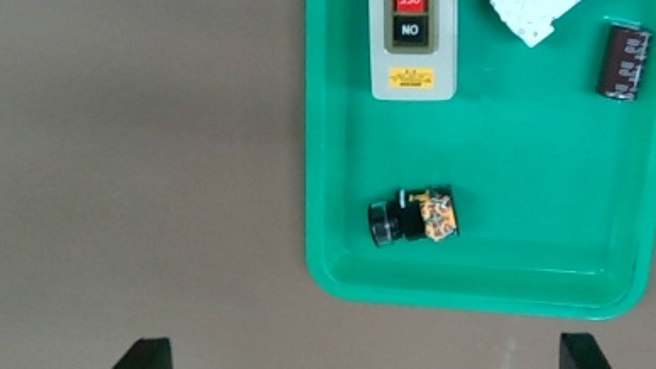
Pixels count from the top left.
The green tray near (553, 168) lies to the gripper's right.
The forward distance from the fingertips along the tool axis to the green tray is 342 mm.
